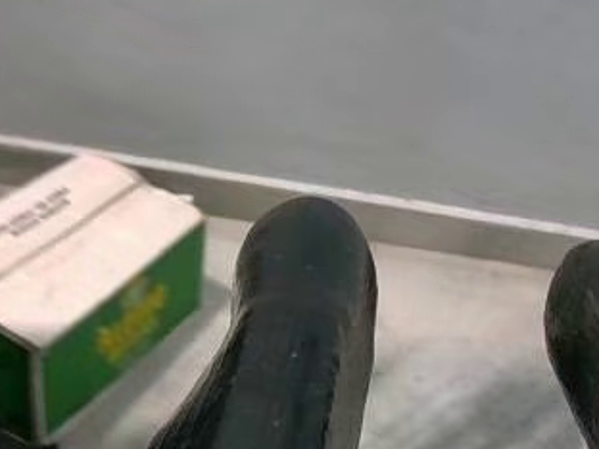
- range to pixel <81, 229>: 95.9 cm
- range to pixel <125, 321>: 95.5 cm
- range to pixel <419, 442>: 99.8 cm
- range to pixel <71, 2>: 104.5 cm
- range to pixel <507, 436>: 101.5 cm
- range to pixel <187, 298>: 106.5 cm
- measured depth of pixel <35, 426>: 91.6 cm
